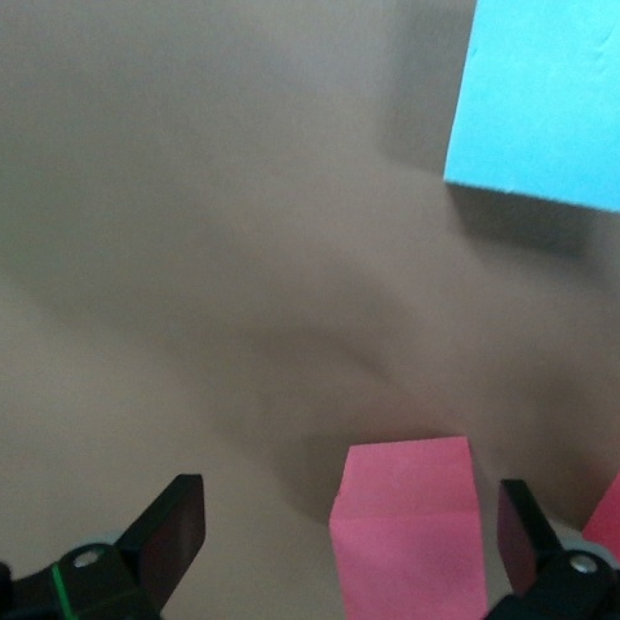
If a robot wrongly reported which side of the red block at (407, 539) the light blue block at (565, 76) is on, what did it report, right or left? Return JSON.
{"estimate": "left"}

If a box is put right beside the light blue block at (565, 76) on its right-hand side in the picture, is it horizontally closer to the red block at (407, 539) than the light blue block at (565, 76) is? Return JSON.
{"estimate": "no"}

